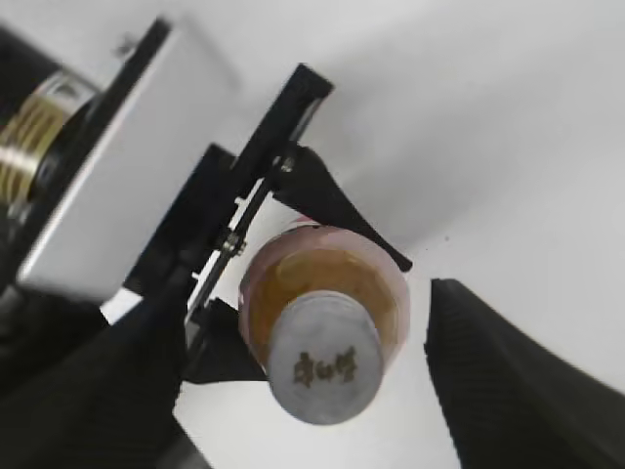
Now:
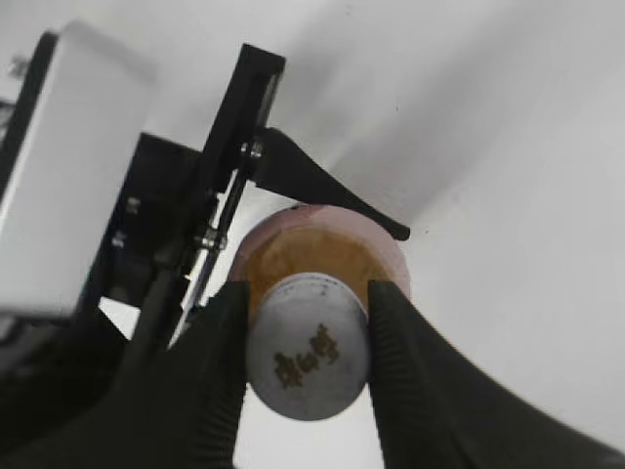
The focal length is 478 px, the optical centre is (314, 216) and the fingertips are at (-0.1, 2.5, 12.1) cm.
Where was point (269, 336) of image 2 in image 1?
[296, 344]
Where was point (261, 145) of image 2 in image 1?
[292, 160]
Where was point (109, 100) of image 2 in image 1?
[196, 99]
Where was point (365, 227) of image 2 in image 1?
[376, 255]
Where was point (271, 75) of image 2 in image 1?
[316, 98]
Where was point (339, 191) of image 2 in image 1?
[355, 217]
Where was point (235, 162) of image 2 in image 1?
[263, 172]
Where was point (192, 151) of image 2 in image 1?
[230, 156]
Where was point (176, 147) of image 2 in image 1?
[219, 150]
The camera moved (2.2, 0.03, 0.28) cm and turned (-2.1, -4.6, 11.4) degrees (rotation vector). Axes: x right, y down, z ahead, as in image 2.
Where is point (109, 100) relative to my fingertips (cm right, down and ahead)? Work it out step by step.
Same point in image 1: (196, 99)
Lens distortion: small
With the camera's turn undone = (196, 99) rotated by (2.1, 4.6, -11.4) degrees = (213, 104)
Parallax in x = 213 − 109 = 104 px
Pixels from centre = 213 − 314 = -101 px
Depth = (focal length × move right − pixels from centre × move ahead) / parallax = (478 × 2.2 − (-101) × 0.28) / 104 = (1051.6 − (-28.28)) / 104 = 1079.88 / 104 = 10.4 cm
Right of the camera = (x − centre x) × depth / focal length = (109 − 314) × 10.4 / 478 = -4.5 cm
Down from the camera = (y − centre y) × depth / focal length = (100 − 216) × 10.4 / 478 = -2.5 cm
Offset = (right, down, depth) − fingertips = (-4.5, -2.5, 10.4) − (-0.1, 2.5, 12.1) = (-4.4, -5.0, -1.7) cm
Is that point where the fingertips would close? no
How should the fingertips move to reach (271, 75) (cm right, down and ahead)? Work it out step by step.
Same point in image 1: (316, 98)
Lens distortion: small
With the camera's turn undone = (316, 98) rotated by (2.1, 4.6, -11.4) degrees = (329, 77)
Parallax in x = 329 − 271 = 58 px
Pixels from centre = 329 − 314 = 15 px
Depth = (focal length × move right − pixels from centre × move ahead) / parallax = (478 × 2.2 − 15 × 0.28) / 58 = (1051.6 − 4.2) / 58 = 1047.4 / 58 = 18.1 cm
Right of the camera = (x − centre x) × depth / focal length = (271 − 314) × 18.1 / 478 = -1.6 cm
Down from the camera = (y − centre y) × depth / focal length = (75 − 216) × 18.1 / 478 = -5.3 cm
Offset = (right, down, depth) − fingertips = (-1.6, -5.3, 18.1) − (-0.1, 2.5, 12.1) = (-1.5, -7.8, 6.0) cm
Is that point where the fingertips would close? no
